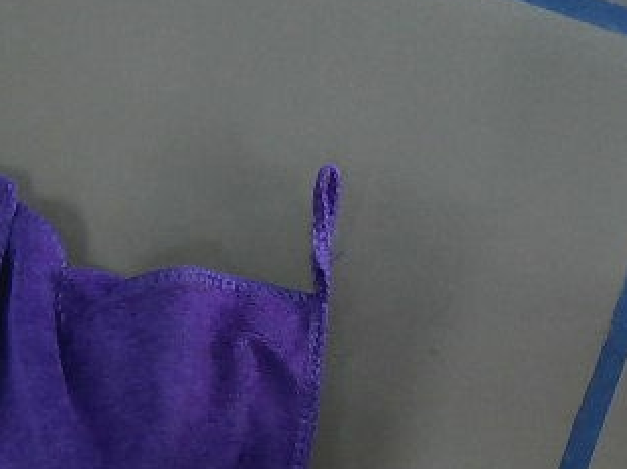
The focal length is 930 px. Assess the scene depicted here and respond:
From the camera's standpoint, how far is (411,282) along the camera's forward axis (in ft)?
1.14

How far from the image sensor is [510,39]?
35.1cm

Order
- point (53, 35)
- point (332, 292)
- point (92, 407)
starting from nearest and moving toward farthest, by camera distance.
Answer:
point (92, 407), point (332, 292), point (53, 35)

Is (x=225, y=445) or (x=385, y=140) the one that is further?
(x=385, y=140)

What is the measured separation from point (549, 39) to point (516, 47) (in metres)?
0.01

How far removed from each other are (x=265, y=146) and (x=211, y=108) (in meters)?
0.03

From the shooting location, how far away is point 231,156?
362mm

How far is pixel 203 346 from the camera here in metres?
0.33

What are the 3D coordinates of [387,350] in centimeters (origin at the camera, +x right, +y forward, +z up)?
(2.7, 34.7, -4.3)

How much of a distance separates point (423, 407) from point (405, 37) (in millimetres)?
139

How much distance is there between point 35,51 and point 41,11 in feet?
0.05

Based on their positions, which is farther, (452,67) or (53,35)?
(53,35)

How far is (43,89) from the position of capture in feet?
1.23

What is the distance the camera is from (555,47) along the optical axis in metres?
0.35

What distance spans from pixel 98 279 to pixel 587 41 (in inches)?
7.93

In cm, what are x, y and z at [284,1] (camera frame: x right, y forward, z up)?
(-1.0, 36.5, 8.7)

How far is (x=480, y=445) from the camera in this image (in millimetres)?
337

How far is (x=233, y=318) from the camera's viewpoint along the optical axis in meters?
0.34

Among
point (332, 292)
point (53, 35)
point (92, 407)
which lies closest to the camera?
point (92, 407)

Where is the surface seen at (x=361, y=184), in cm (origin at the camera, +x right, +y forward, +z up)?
(1.8, 35.4, 1.8)

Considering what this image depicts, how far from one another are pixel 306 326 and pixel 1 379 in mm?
108

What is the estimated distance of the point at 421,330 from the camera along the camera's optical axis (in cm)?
34.5

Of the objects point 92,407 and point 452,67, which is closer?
point 92,407
